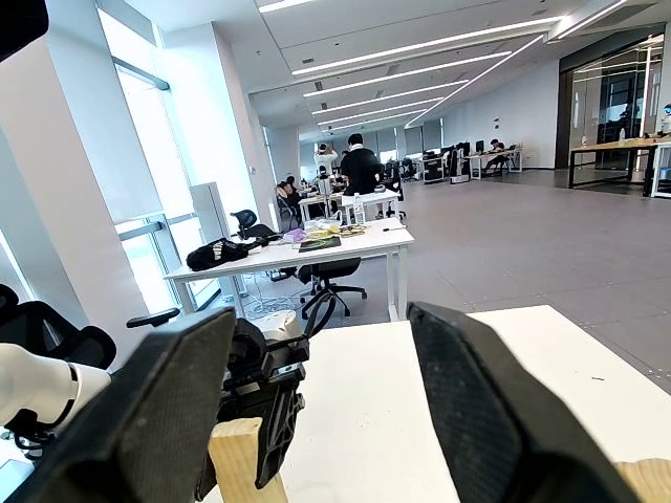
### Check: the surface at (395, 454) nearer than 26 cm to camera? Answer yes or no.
no

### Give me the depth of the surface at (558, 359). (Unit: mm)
around 551 mm

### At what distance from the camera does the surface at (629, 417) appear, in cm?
around 42.1 cm

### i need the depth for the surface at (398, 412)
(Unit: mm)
around 508 mm

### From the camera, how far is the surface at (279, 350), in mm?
around 307 mm

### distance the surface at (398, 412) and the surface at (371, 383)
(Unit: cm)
around 8.8 cm

